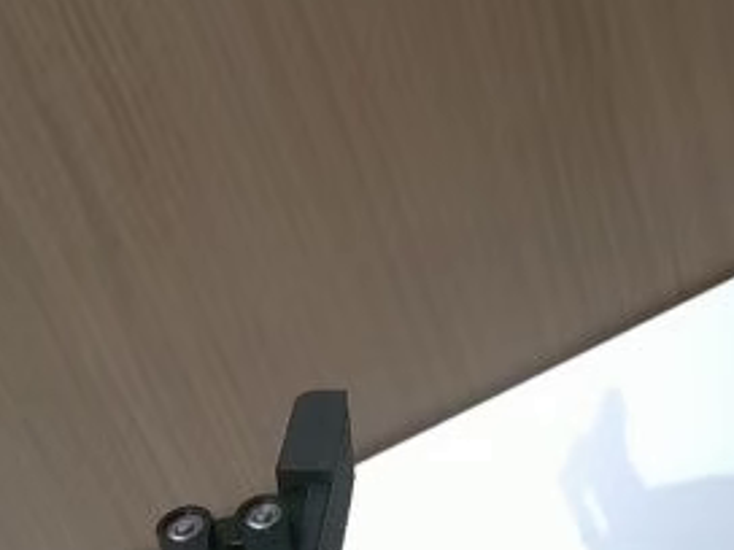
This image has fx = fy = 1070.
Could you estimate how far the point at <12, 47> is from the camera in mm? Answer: 352
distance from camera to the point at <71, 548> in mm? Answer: 427
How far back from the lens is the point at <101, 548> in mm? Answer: 431
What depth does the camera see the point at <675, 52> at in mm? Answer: 422
